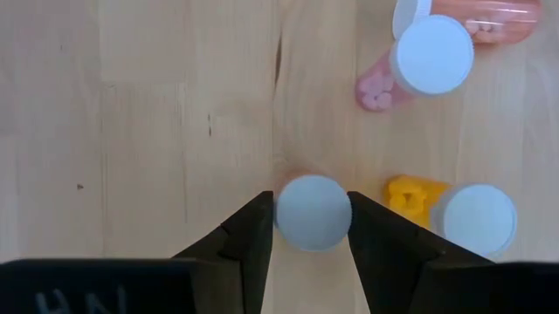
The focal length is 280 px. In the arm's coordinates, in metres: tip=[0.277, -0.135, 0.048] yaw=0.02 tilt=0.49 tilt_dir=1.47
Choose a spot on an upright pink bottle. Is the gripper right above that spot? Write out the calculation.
Upright pink bottle: at (312, 212)
Spot straight below the gripper: (308, 209)
Gap right in the picture ≈ 0.000 m
Gap up in the picture ≈ 0.000 m
Picture right, in the arm's axes = (cos(yaw), sin(yaw)) = (cos(0.02), sin(0.02)) = (1.000, 0.020)
Picture up, in the arm's axes = (-sin(yaw), cos(yaw)) = (-0.020, 1.000)
Move = gap right × picture right + gap up × picture up = 0.000 × (1.000, 0.020) + 0.000 × (-0.020, 1.000) = (0.000, 0.000) m
New position = tip + move = (0.277, -0.135) + (0.000, 0.000) = (0.277, -0.135) m
Distance to move = √(0.000² + 0.000²) = 0.000 m
Lined up (within 0.02 m)? 0.000 < 0.02, so yes
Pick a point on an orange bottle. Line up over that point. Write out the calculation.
Orange bottle: at (477, 221)
Spot straight below the gripper: (308, 209)
Gap right in the picture ≈ 0.059 m
Gap up in the picture ≈ -0.004 m
Picture right, in the arm's axes = (cos(yaw), sin(yaw)) = (cos(0.02), sin(0.02)) = (1.000, 0.020)
Picture up, in the arm's axes = (-sin(yaw), cos(yaw)) = (-0.020, 1.000)
Move = gap right × picture right + gap up × picture up = 0.059 × (1.000, 0.020) + (-0.004) × (-0.020, 1.000) = (0.059, -0.003) m
New position = tip + move = (0.277, -0.135) + (0.059, -0.003) = (0.336, -0.138) m
Distance to move = √(0.059² + (-0.003)²) = 0.059 m
Already lined up (within 0.02 m)? 0.059 ≥ 0.02, so no
